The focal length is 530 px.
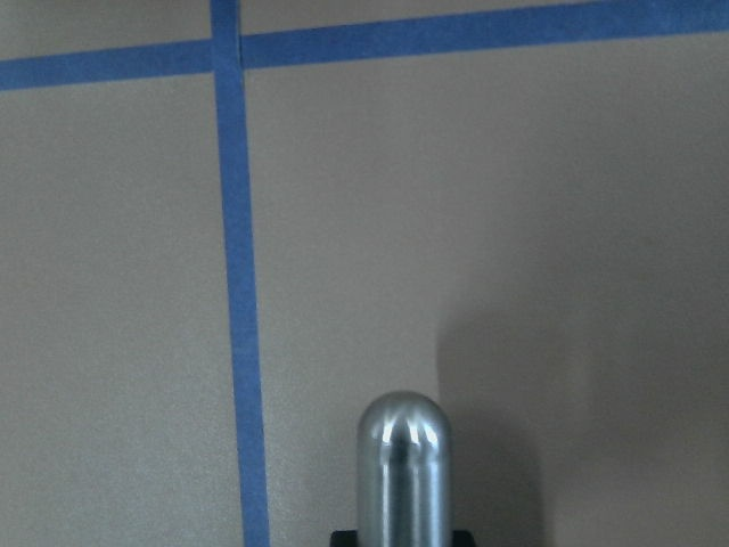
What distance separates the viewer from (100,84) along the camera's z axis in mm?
171

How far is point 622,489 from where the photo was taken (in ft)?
0.503

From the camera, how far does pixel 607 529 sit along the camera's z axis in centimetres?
15.6

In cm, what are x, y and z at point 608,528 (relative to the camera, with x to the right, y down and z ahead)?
(7.2, 7.4, 15.6)

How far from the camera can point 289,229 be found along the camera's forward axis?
164mm

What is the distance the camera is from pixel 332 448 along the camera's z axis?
0.172 metres

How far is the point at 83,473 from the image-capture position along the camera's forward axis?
7.78 inches

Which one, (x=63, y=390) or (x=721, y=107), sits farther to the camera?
(x=63, y=390)

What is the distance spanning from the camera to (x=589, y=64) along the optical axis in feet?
0.453

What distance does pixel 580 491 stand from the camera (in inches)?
6.15

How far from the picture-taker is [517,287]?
0.151m

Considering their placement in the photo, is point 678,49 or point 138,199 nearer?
point 678,49

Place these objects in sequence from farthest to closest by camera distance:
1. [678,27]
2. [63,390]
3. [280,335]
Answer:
1. [63,390]
2. [280,335]
3. [678,27]

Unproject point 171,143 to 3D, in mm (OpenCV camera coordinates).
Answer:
(-62, -43, 169)

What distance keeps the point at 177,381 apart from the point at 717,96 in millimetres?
180

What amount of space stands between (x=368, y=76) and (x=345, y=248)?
0.050 m

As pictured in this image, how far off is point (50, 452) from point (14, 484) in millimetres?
25

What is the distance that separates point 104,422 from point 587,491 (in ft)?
0.539

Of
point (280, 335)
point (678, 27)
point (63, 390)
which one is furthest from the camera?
point (63, 390)

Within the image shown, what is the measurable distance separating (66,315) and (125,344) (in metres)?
0.025

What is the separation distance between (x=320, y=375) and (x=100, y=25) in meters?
0.131

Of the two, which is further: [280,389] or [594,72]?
[280,389]

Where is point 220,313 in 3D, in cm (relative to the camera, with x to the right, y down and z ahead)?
(-4.7, 1.2, 17.4)
